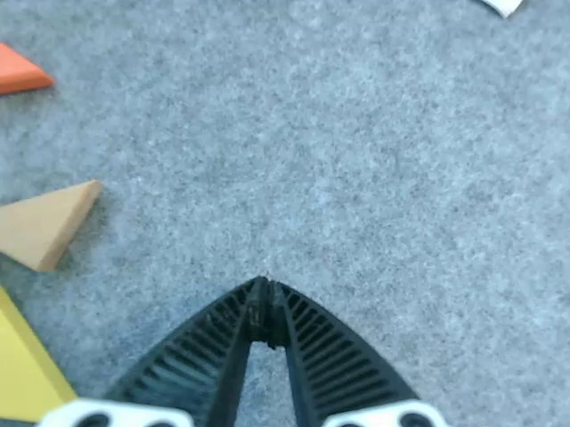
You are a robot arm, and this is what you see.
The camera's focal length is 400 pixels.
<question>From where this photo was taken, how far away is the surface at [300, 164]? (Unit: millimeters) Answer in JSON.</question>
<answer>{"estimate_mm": 145}</answer>
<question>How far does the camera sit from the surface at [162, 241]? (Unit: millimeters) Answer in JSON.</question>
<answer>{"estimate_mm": 139}</answer>
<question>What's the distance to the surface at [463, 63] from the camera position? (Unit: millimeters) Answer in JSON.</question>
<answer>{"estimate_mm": 154}</answer>
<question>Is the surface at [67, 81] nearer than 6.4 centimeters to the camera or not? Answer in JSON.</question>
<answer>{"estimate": false}</answer>
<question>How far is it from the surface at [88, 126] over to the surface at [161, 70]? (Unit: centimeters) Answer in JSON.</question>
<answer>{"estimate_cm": 3.3}</answer>
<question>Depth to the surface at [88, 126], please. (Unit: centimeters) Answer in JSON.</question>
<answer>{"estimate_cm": 14.5}</answer>
